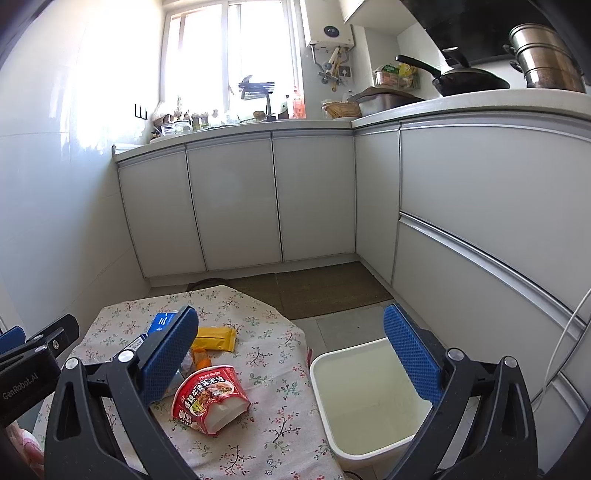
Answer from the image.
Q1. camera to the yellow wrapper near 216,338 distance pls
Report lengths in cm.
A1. 42.5 centimeters from the camera.

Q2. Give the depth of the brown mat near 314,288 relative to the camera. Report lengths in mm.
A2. Its depth is about 1067 millimeters.

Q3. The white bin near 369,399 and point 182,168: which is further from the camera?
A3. The more distant is point 182,168.

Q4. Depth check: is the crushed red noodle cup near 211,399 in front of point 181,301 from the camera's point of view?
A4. Yes

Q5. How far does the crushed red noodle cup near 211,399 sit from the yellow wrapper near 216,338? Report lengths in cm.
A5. I'd say 17.5 centimeters.

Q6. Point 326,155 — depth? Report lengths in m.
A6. The depth is 1.009 meters.

